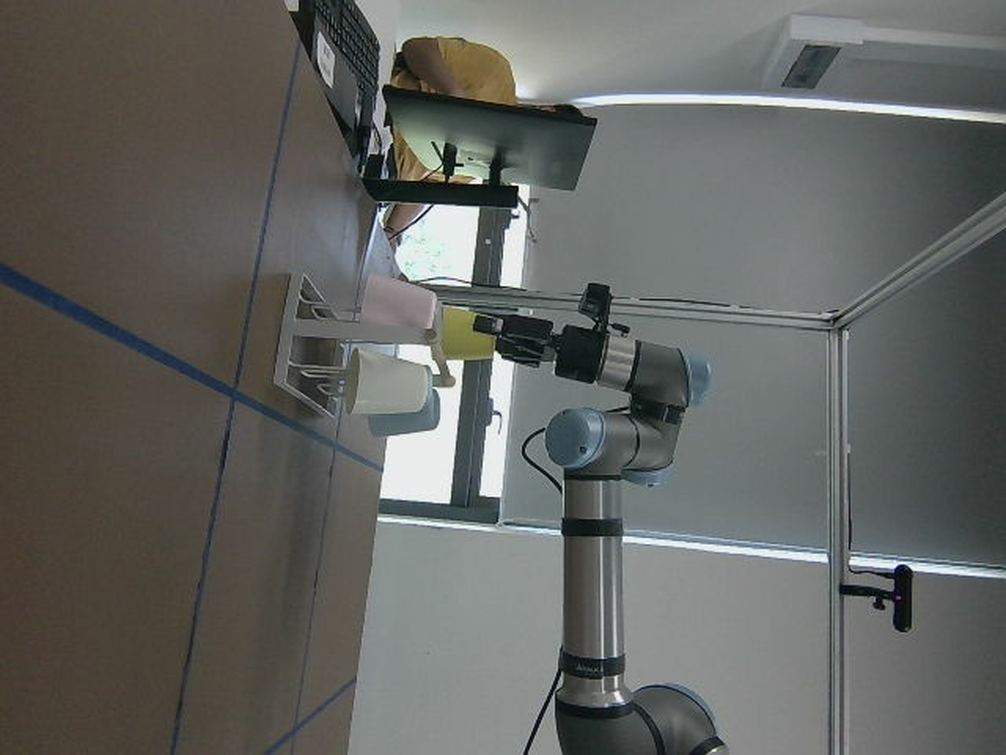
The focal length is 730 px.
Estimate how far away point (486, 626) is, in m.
2.448
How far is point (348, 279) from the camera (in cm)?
108.4
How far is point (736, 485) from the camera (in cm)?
262.2
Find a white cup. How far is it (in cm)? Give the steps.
Position in the image: (385, 384)
Endpoints: (346, 379), (428, 394)
Size in the image = √((428 - 346)² + (394 - 379)²) = 83 px
Real size ≈ 9.3 cm
Distance = focal length × real size / size in the image = 730 × 9.3 / 83 = 81.8 cm
